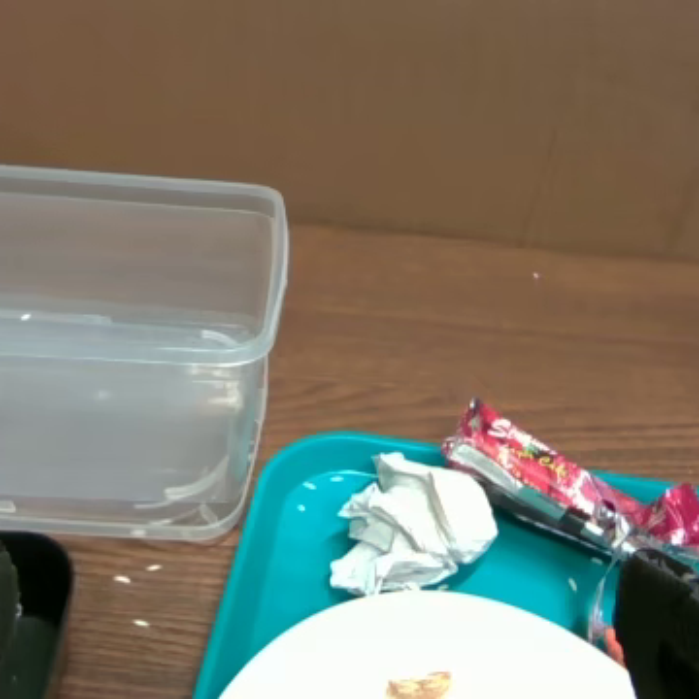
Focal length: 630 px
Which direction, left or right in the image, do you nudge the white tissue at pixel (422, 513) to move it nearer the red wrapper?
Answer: Right.
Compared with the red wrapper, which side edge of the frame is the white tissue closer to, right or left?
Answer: Left.
